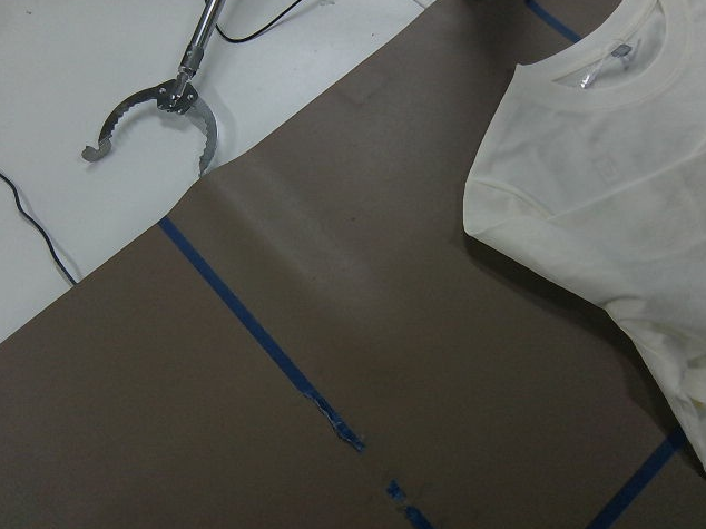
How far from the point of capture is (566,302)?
40.2 centimetres

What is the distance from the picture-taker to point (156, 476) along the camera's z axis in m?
0.377

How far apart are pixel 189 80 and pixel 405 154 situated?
0.298 meters

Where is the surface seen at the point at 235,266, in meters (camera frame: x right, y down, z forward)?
(-0.097, 0.002, 0.429)

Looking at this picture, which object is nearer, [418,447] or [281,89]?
[418,447]

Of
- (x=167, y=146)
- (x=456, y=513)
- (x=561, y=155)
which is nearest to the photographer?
(x=456, y=513)

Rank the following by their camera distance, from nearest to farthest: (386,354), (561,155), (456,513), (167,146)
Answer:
1. (456,513)
2. (386,354)
3. (561,155)
4. (167,146)

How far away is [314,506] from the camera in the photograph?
364mm

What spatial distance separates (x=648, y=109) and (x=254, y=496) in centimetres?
45.5

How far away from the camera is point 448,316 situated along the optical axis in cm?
40.3

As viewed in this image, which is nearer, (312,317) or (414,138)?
(312,317)

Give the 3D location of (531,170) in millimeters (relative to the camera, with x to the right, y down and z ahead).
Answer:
(152, -80, 441)

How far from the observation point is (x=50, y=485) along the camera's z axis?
0.380 m

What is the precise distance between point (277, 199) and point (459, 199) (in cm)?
15.5

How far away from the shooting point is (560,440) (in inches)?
14.45

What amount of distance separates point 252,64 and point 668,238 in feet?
1.599

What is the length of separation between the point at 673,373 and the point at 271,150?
1.194 feet

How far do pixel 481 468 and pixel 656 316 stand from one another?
6.86 inches

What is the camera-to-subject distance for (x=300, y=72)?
620mm

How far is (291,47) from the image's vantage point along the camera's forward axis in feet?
2.084

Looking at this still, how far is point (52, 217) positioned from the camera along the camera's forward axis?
57.6 centimetres

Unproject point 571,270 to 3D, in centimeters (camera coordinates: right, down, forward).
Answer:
(17.0, 0.4, 40.3)

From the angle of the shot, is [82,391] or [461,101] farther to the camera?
[461,101]
